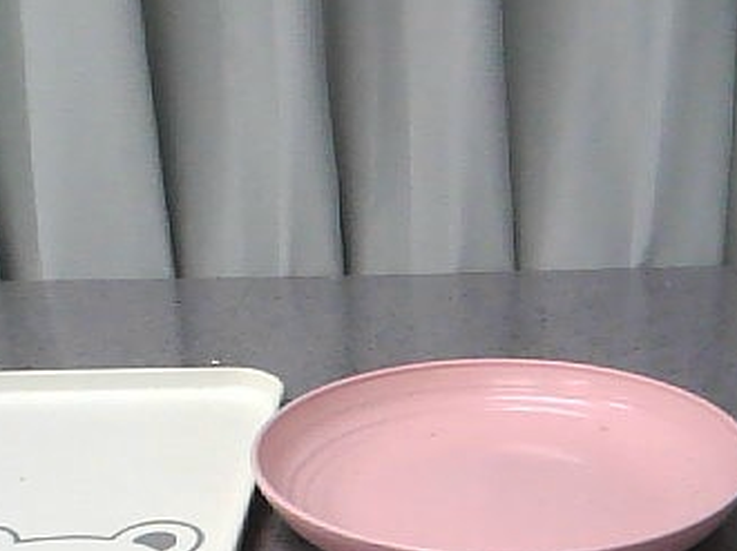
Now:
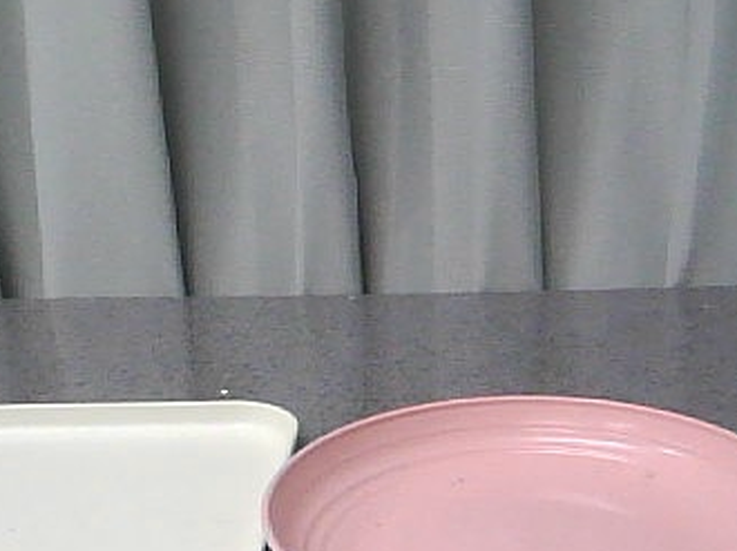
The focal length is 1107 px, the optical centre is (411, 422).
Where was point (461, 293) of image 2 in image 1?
[437, 273]
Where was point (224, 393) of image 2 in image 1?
[214, 361]
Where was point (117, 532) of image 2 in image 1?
[119, 480]
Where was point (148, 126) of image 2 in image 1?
[139, 117]
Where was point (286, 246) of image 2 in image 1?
[271, 231]
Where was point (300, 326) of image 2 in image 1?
[285, 306]
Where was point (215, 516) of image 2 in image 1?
[208, 466]
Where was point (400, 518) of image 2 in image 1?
[376, 466]
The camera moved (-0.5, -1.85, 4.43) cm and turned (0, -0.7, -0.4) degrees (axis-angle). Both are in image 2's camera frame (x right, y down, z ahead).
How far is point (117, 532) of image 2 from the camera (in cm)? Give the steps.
In image 1: (119, 480)
Lens distortion: small
Corrected for the turn = (119, 480) rotated by (0, 0.7, 0.4) degrees = (133, 478)
Parallax in y = 478 − 532 = -54 px
Pixels from centre = 478 − 422 = 56 px
Depth = (focal length × move down − pixels from centre × move ahead) / parallax = (1107 × (-1.85) − 56 × 4.43) / (-54) = (-2047.95 − 248.08) / (-54) = -2296.03 / (-54) = 42.5 cm
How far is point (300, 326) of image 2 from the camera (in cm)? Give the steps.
In image 1: (285, 306)
Lens distortion: small
Corrected for the turn = (285, 306) rotated by (0, 0.7, 0.4) degrees = (299, 305)
Parallax in y = 305 − 326 = -21 px
Pixels from centre = 305 − 422 = -117 px
Depth = (focal length × move down − pixels from centre × move ahead) / parallax = (1107 × (-1.85) − (-117) × 4.43) / (-21) = (-2047.95 − (-518.31)) / (-21) = -1529.64 / (-21) = 72.8 cm
